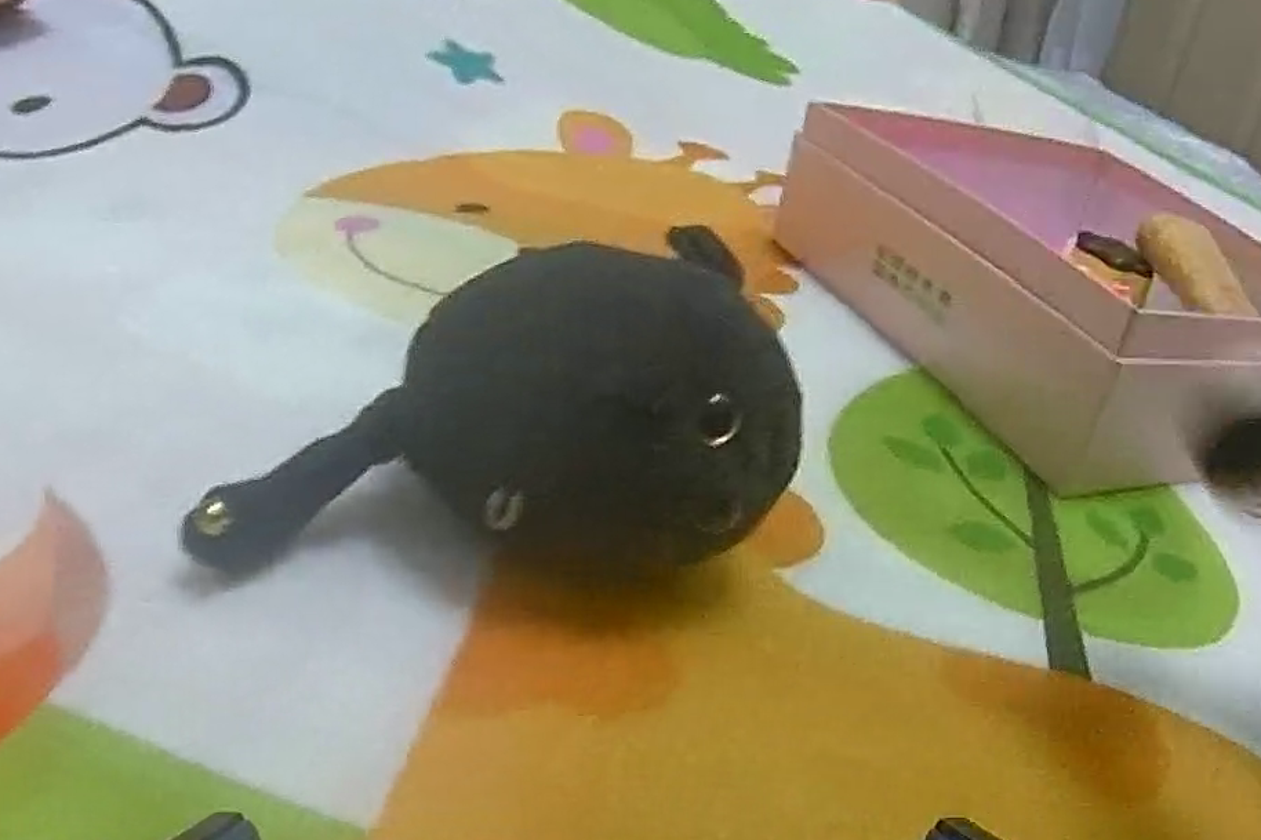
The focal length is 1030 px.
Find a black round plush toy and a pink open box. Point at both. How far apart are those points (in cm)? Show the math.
Black round plush toy: at (600, 418), depth ≈ 19.8 cm
Pink open box: at (1067, 312), depth ≈ 28.8 cm
Offset across the image ≈ 15.4 cm
Depth offset = 28.8 − 19.8 = 9.0 cm
Total distance = √(offset across the image² + depth offset²) = √(15.4² + 9.0²) = 17.8 cm
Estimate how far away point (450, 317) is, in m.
0.21
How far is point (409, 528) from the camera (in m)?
0.24
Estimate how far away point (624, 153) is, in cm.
50.0
